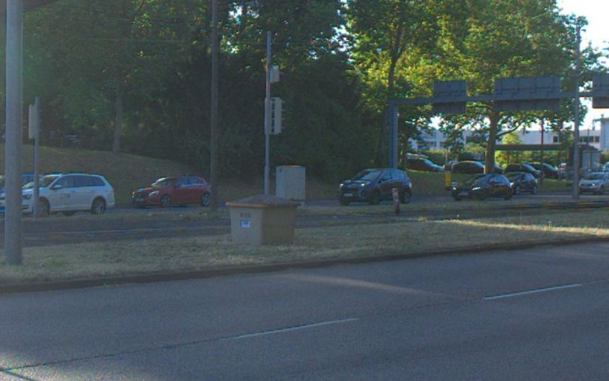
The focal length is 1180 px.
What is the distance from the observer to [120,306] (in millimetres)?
13089

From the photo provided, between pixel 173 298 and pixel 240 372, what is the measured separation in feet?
16.2

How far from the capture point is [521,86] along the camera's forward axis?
74.6 metres

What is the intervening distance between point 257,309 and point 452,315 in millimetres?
2162

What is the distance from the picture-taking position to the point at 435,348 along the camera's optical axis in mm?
10902

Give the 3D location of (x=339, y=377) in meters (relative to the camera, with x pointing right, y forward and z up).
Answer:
(0.27, 9.26, -1.39)

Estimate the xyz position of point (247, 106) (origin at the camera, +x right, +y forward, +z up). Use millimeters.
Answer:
(-3393, 70264, 4755)

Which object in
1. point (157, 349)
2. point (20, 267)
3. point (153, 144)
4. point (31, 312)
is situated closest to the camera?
point (157, 349)

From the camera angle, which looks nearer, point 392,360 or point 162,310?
point 392,360

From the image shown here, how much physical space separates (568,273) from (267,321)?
812 cm

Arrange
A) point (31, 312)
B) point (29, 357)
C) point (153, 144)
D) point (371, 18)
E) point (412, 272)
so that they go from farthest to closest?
point (371, 18)
point (153, 144)
point (412, 272)
point (31, 312)
point (29, 357)

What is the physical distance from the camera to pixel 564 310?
1403cm

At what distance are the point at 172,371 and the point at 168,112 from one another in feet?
196

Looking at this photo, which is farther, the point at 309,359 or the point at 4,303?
the point at 4,303

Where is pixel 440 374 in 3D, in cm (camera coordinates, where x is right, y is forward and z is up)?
(107, 955, -139)

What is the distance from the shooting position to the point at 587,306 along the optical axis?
14458 mm

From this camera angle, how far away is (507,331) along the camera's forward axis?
12034 millimetres

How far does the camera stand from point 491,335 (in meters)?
11.7

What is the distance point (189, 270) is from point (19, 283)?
2996 millimetres

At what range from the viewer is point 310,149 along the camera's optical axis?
73.2 meters

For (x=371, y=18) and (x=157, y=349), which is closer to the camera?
(x=157, y=349)

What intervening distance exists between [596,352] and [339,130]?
6749cm

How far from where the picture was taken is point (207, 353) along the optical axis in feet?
33.2
